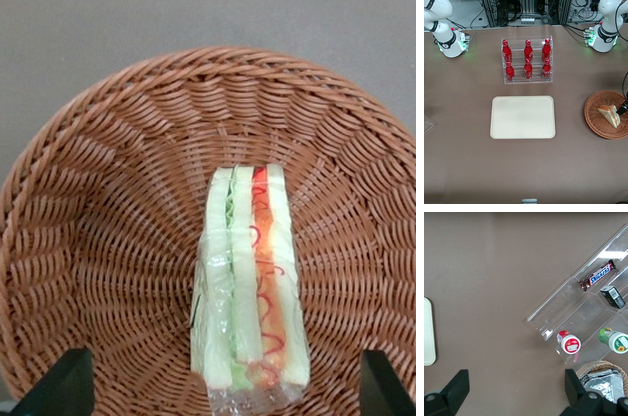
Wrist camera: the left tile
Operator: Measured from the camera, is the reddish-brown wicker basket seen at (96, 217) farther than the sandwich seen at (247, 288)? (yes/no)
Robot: yes
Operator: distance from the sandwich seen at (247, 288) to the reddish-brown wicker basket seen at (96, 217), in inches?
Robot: about 5.3 inches
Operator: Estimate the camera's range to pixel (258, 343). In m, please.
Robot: about 0.218 meters
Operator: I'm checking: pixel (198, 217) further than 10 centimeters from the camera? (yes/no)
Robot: yes
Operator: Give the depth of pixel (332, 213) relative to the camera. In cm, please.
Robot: about 31.0 centimeters
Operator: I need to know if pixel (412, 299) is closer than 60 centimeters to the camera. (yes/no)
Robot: yes
